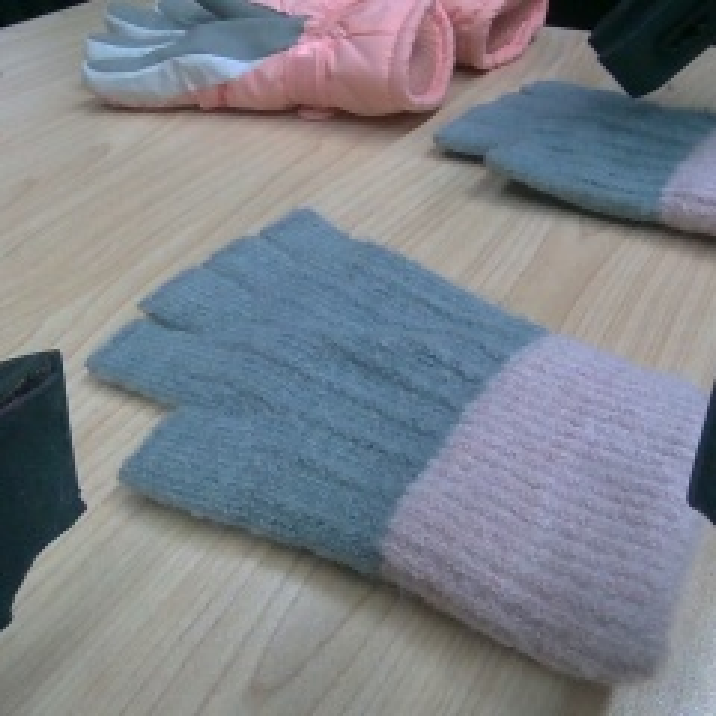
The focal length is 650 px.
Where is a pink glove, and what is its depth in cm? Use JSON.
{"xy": [356, 55], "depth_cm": 29.0}
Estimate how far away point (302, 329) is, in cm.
18.4
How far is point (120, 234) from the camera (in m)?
0.250
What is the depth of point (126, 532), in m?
0.149
